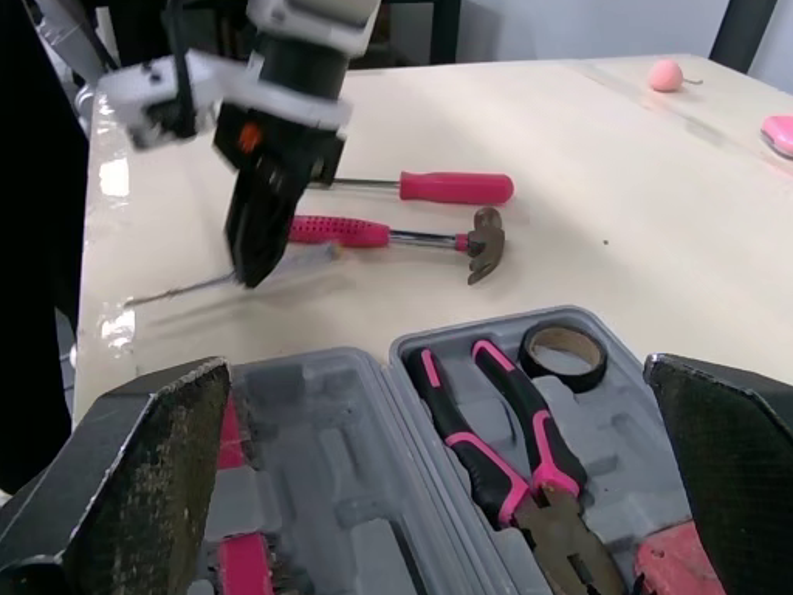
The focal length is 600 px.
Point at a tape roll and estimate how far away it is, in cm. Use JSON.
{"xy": [552, 340], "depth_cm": 31.4}
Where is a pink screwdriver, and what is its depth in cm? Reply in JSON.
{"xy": [459, 188], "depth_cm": 44.9}
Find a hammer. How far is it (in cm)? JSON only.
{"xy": [482, 245], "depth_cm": 39.0}
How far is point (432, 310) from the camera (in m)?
0.351
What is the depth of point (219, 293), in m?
0.359
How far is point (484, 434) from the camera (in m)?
0.266
